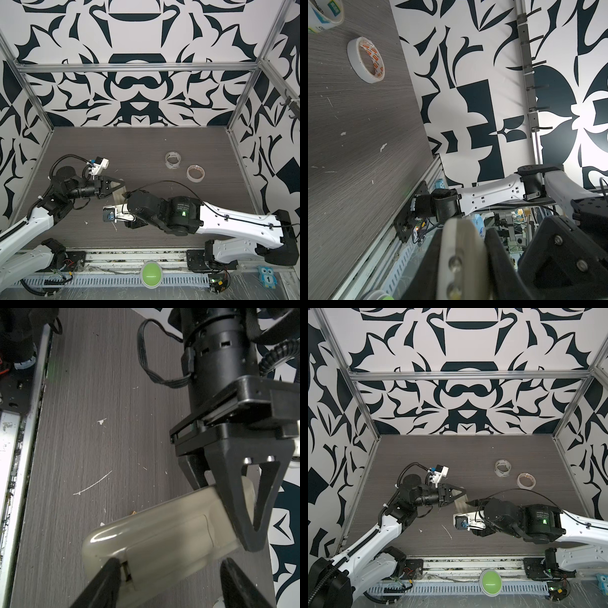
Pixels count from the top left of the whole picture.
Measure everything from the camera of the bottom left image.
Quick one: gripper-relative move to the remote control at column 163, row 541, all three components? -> left 0.004 m, up 0.002 m and forward 0.015 m
